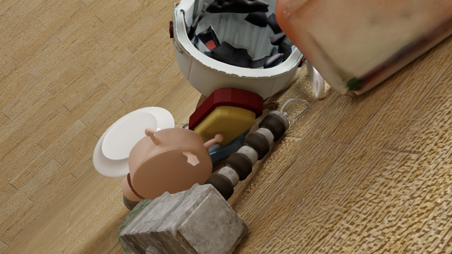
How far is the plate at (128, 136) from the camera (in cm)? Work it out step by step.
Edges: (98, 171), (162, 108)
True size parallel to the image plane ~ 19.0 cm
Size in pixels = sqrt((162 - 98)**2 + (171 - 108)**2) = 90 px
Focal length ~ 450 px
Distance from the camera = focal length * true size / size in pixels = 450 * 19.0 / 90 = 95.0 cm
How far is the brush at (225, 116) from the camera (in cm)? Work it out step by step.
Edges: (246, 90), (204, 141)
True size parallel to the image plane ~ 10.9 cm
Size in pixels = sqrt((246 - 204)**2 + (141 - 90)**2) = 66 px
Distance from the camera = focal length * true size / size in pixels = 450 * 10.9 / 66 = 74.3 cm
